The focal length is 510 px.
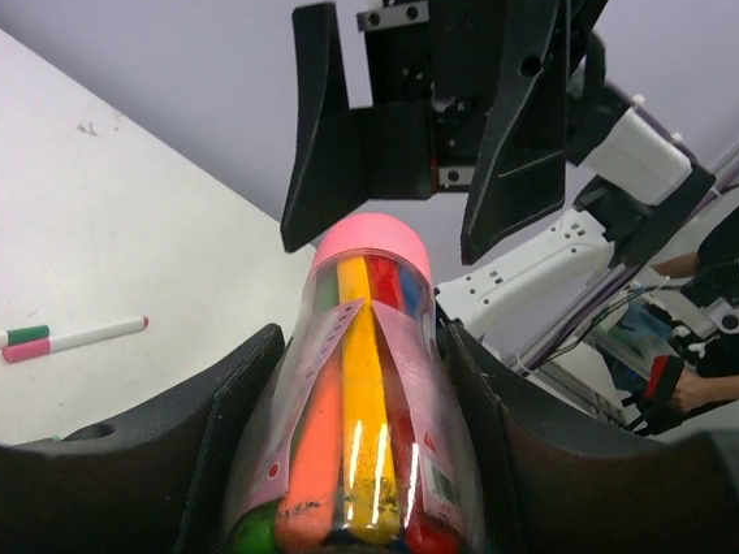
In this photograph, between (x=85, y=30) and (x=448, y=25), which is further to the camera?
(x=85, y=30)

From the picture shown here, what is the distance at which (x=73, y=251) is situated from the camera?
512 millimetres

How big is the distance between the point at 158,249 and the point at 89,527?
1.891ft

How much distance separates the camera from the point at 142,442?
0.07m

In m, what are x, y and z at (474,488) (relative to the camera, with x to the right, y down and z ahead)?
(0.019, 0.038, 0.090)

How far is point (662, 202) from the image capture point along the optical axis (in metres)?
0.49

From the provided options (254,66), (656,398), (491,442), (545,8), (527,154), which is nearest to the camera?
(491,442)

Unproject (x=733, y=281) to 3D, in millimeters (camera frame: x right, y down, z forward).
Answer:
(568, 7, 765)

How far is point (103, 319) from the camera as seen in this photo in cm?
47.4

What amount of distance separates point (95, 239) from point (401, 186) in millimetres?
413

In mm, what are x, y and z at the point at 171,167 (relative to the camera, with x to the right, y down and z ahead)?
(-285, -158, 736)

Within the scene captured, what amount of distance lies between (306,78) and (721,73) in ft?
2.14

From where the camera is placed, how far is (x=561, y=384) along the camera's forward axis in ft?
3.15

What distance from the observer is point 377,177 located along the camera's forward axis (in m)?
0.27

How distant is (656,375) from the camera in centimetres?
95.7

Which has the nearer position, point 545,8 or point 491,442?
point 491,442

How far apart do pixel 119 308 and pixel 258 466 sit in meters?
0.46

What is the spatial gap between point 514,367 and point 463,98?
27.50 inches

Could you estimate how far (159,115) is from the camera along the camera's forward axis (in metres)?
0.80

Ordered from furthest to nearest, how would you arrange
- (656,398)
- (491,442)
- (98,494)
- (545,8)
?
(656,398) → (545,8) → (491,442) → (98,494)

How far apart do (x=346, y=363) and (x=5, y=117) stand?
2.251ft

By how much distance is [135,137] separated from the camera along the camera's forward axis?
0.74m

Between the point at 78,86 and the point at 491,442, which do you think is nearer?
the point at 491,442
